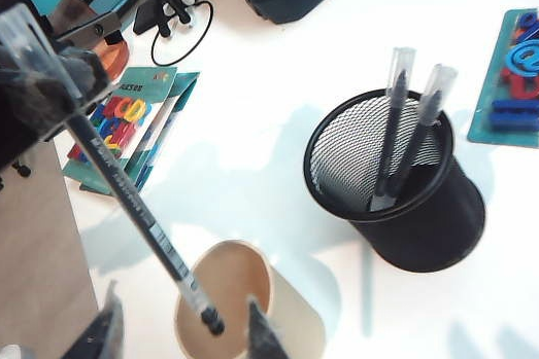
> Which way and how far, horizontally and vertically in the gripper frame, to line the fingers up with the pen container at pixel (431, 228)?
right by 12.8 cm / down by 11.6 cm
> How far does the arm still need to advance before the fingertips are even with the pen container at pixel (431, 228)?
14.7 cm
